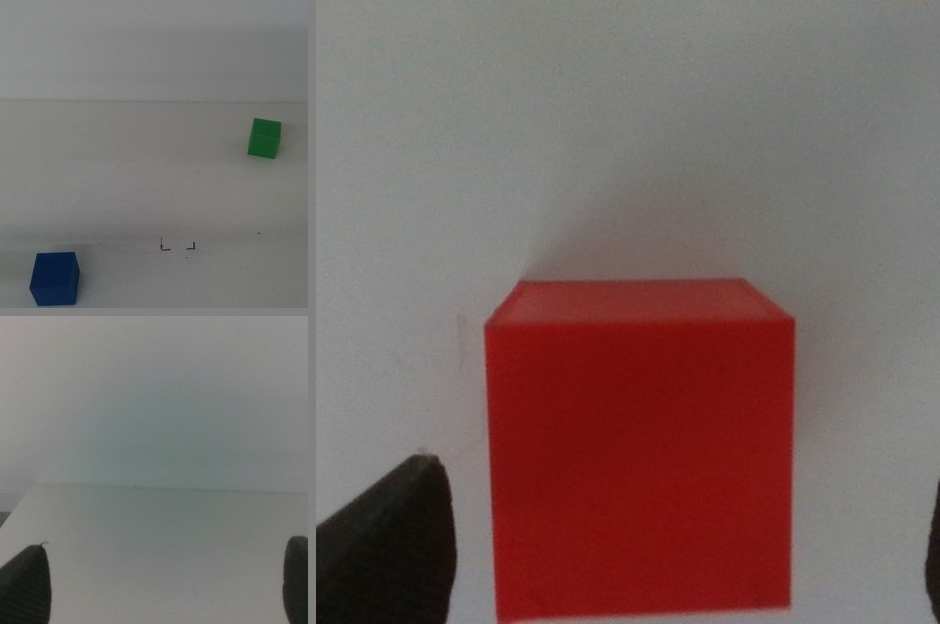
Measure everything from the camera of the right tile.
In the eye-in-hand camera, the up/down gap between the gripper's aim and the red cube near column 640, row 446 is one centimetre up.
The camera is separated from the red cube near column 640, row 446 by twelve centimetres.
